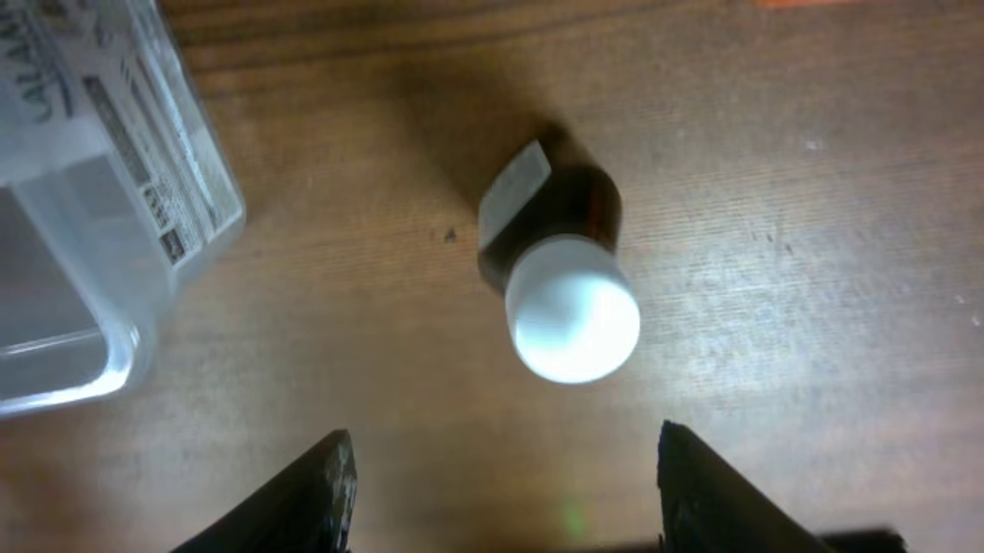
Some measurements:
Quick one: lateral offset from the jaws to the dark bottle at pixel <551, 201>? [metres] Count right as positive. +0.018
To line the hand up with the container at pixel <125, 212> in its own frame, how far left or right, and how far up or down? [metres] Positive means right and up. -0.103, +0.029
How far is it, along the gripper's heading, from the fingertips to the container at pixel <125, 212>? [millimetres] 62
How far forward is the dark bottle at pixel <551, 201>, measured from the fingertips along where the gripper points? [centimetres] 6.5
